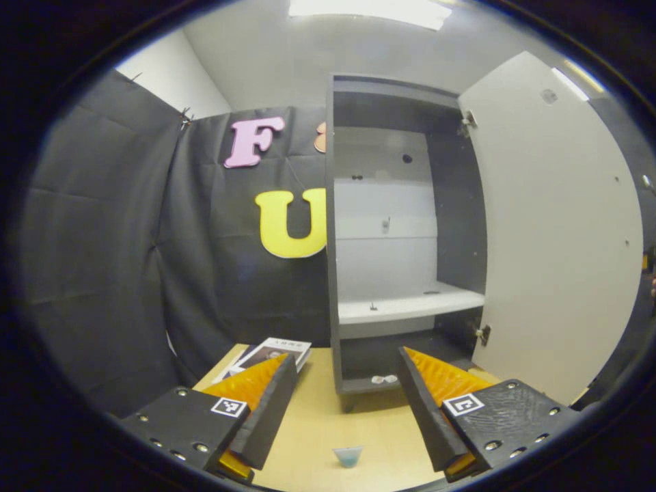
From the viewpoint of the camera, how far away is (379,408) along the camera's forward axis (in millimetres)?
439

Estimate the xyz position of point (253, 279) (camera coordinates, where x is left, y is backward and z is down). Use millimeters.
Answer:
(326, -906, 162)

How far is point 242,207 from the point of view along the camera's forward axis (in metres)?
0.94

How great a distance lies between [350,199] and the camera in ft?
2.35

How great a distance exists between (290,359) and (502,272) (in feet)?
1.54

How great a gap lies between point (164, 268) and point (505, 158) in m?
1.35

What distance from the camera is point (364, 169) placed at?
2.363ft

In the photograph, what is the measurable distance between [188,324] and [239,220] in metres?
0.64

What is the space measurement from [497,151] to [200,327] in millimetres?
1327

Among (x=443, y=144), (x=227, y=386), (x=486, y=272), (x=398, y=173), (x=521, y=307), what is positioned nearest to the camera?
(x=227, y=386)

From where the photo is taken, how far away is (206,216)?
3.007 feet

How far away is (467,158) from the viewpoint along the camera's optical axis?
477mm

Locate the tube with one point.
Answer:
[347, 456]

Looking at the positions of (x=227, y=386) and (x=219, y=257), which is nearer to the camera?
(x=227, y=386)

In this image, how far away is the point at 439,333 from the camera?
630 millimetres

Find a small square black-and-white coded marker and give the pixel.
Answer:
(228, 406)

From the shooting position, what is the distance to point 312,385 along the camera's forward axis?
0.59m

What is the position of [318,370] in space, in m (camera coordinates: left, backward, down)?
(0.046, -0.686, 0.523)

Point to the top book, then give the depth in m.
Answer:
(270, 352), 0.638 m

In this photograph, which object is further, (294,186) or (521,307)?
(294,186)
